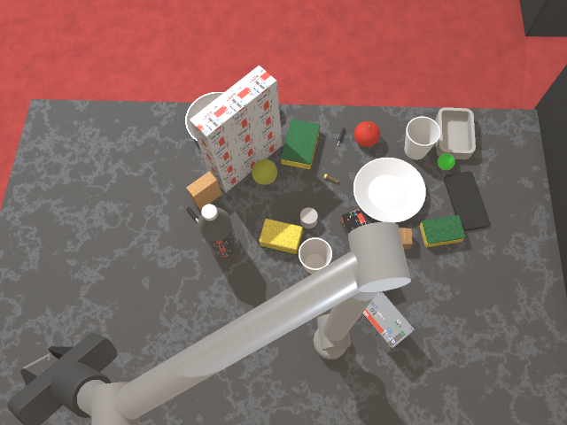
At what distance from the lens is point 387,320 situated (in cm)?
104.1

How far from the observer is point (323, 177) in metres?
1.24

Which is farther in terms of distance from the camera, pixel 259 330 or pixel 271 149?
pixel 271 149

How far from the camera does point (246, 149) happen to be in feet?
3.81

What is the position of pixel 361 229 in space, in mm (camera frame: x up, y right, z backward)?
(-18, 80, -533)

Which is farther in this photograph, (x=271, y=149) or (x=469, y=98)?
(x=469, y=98)

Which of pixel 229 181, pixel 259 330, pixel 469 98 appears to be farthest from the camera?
pixel 469 98

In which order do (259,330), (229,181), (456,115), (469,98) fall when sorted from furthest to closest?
(469,98), (456,115), (229,181), (259,330)

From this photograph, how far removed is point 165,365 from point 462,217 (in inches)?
32.44

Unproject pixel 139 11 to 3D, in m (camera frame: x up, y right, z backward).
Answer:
(0.892, -0.640, -2.288)

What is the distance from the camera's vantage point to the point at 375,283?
0.52m

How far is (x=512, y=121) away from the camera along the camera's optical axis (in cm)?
128.9

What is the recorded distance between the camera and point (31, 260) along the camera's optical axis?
1.20 meters

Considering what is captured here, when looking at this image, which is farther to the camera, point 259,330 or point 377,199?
point 377,199

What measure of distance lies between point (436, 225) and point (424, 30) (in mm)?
1328

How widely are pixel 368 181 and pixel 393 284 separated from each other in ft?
2.36

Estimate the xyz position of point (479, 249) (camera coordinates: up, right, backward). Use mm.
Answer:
(-83, 445, -1168)

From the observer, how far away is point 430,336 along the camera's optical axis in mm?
1099

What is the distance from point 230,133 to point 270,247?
28.1 centimetres

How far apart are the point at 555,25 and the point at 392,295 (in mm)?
1591

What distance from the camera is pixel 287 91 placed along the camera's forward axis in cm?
209.8

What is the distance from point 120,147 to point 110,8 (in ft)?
4.26

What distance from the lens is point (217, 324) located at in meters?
1.13
